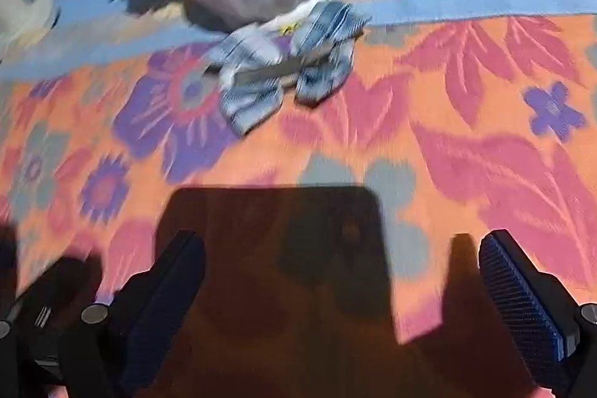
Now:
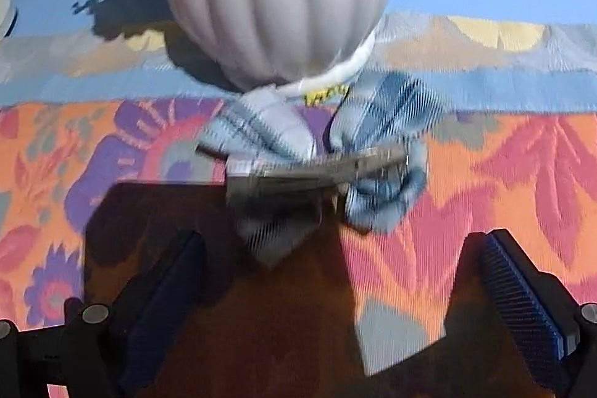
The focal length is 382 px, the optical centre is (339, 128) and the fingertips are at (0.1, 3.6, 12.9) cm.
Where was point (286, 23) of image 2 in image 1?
out of view
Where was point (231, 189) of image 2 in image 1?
[222, 87]
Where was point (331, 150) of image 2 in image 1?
[290, 56]
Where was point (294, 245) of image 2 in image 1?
[262, 115]
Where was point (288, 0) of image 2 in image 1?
out of view
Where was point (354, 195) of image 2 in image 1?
[302, 79]
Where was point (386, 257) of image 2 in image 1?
[327, 122]
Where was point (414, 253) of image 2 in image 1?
[347, 118]
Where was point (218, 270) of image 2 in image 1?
[216, 144]
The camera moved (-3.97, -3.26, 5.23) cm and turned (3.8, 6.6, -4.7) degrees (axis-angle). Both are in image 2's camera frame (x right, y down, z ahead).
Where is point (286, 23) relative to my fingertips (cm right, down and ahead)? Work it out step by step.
Match in image 1: out of view, so can't triangulate
Depth by eye: about 12.3 cm
Right of the camera: about -1.8 cm
Down from the camera: about -3.5 cm
From the fingertips = (right, down, depth) - fingertips = (-1.8, -3.5, 12.3) - (0.1, 3.6, 12.9) = (-1.9, -7.1, -0.6) cm
Between the fingers? no
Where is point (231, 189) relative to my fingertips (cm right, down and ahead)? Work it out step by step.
Match in image 1: (222, 87)
Lens distortion: small
Without the rotation = (222, 87) rotated by (-3.8, -6.6, 4.7) degrees = (176, 100)
Disparity in y = 100 - 189 = -89 px
Pixels from centre = 100 - 128 = -28 px
Depth = (focal length * move down - pixels from centre * move ahead) / disparity = (382 * (-3.26) - (-28) * 5.23) / (-89) = (-1245.32 - (-146.44)) / (-89) = -1098.88 / (-89) = 12.3 cm
Right of the camera: about -3.7 cm
Down from the camera: about 2.1 cm
From the fingertips = (right, down, depth) - fingertips = (-3.7, 2.1, 12.3) - (0.1, 3.6, 12.9) = (-3.8, -1.5, -0.6) cm
Between the fingers? maybe
